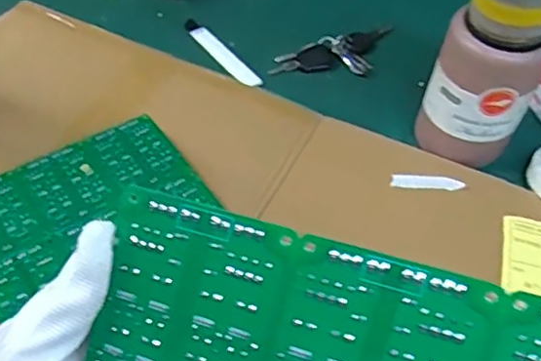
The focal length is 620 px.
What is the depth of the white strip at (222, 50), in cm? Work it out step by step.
Edge pixels: (186, 21), (256, 87)
Actual span ≈ 11.2 cm
Span in pixels = sqrt((256 - 186)^2 + (87 - 21)^2) = 96 px
Distance from the camera = focal length * actual span / span in pixels = 620 * 11.2 / 96 = 72.3 cm
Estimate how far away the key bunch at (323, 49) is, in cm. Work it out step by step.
Edge pixels: (268, 73), (391, 29)
Actual span ≈ 15.0 cm
Span in pixels = sqrt((391 - 268)^2 + (73 - 29)^2) = 131 px
Distance from the camera = focal length * actual span / span in pixels = 620 * 15.0 / 131 = 71.0 cm
